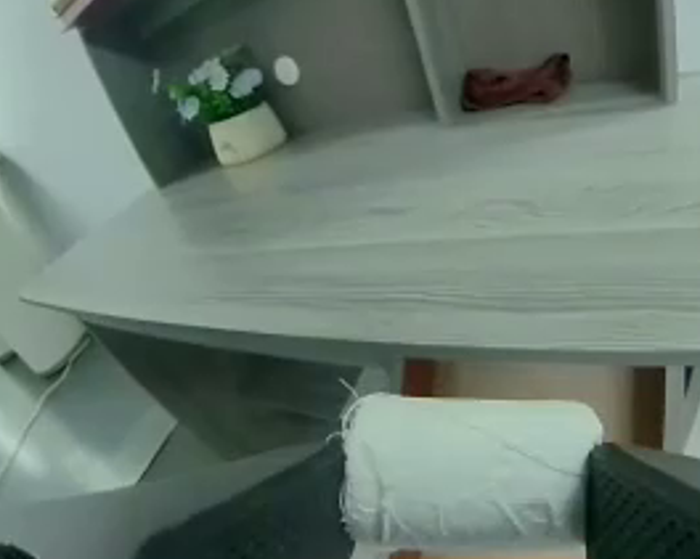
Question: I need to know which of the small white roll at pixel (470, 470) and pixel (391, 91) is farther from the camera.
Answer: Pixel (391, 91) is further.

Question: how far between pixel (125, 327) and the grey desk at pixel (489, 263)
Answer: I get 343 millimeters.

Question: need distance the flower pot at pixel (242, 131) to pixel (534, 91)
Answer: Approximately 453 millimeters.

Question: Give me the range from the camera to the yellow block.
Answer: There isn't a yellow block in this view.

